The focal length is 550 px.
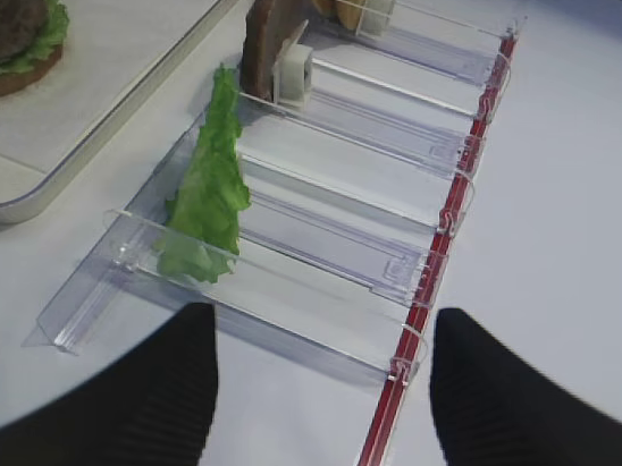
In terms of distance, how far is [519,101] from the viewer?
0.434 metres

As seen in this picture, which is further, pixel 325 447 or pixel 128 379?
pixel 325 447

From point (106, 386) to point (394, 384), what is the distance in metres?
0.231

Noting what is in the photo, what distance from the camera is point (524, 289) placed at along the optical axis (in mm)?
336

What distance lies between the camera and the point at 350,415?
0.285 m

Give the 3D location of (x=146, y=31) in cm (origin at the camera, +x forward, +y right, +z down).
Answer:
(43.6, -12.7, -15.7)

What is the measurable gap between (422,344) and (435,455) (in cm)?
5.7

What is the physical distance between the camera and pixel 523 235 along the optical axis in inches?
14.15

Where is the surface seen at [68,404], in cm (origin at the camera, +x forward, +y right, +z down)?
(7.8, -3.3, 2.3)

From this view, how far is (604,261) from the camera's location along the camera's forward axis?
1.158 feet

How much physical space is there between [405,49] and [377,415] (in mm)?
306

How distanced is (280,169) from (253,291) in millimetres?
95

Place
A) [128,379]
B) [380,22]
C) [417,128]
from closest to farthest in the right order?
1. [128,379]
2. [417,128]
3. [380,22]

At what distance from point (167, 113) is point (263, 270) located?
145 mm

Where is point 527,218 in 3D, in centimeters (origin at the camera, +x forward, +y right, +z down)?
(36.8, 14.5, -1.0)

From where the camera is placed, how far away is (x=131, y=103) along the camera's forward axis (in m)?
0.387

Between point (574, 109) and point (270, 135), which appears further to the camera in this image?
point (574, 109)

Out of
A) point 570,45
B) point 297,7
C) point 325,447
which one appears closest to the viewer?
point 325,447

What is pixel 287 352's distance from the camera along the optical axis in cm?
30.1

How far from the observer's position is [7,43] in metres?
0.373

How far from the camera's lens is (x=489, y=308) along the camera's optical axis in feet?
1.071

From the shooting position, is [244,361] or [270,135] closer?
[244,361]

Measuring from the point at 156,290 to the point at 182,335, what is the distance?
22.5cm
